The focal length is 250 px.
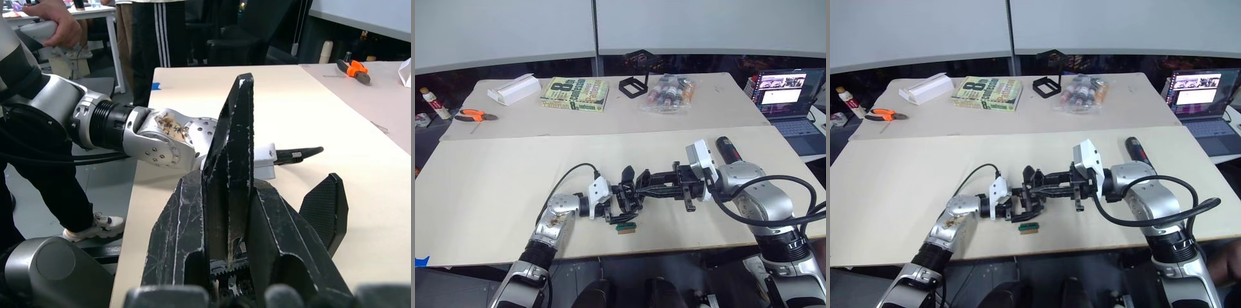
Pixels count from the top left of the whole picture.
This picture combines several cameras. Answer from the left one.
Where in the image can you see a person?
(56, 11)

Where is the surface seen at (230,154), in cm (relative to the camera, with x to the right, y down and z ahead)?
(0.7, 0.0, 7.3)

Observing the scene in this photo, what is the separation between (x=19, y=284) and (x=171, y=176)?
0.237 m

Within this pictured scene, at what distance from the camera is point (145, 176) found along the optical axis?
1.045ft

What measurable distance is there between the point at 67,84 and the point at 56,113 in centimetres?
3.7

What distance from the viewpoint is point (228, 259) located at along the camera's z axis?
0.282 ft

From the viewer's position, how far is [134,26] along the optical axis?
1062 millimetres

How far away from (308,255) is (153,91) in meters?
0.522

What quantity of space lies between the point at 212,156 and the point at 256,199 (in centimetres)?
1.9

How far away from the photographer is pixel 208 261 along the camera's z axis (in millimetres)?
59

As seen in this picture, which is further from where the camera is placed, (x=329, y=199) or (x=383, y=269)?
(x=383, y=269)

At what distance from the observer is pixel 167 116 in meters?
0.268

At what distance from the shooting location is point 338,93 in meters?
0.533

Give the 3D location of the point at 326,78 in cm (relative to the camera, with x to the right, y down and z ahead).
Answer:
(29.3, -18.5, 60.7)

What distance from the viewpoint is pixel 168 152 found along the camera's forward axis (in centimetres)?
26.2

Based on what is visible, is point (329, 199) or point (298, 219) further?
point (329, 199)

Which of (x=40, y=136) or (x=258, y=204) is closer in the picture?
(x=258, y=204)

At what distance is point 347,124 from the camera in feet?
1.394
